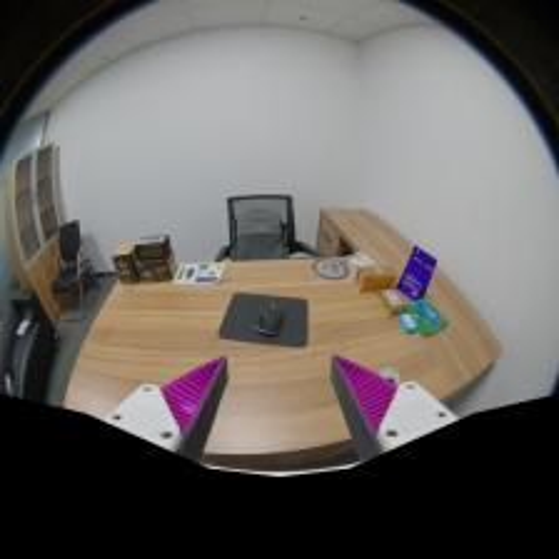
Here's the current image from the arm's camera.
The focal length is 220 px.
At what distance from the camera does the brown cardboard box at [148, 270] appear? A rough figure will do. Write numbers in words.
Seventy-four centimetres.

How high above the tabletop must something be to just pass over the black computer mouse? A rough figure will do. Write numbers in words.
Five centimetres.

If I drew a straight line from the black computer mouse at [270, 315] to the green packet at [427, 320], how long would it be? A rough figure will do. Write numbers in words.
Fifty-five centimetres.

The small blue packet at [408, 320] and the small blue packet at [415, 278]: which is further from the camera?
The small blue packet at [415, 278].

